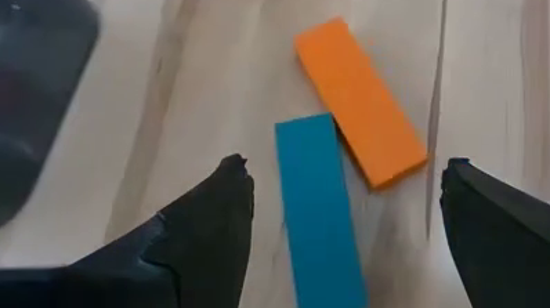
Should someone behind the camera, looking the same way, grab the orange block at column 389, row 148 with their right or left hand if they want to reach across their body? Left
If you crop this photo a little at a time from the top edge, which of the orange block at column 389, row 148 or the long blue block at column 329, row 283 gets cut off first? The orange block
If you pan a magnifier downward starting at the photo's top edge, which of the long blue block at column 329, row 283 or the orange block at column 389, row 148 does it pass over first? The orange block
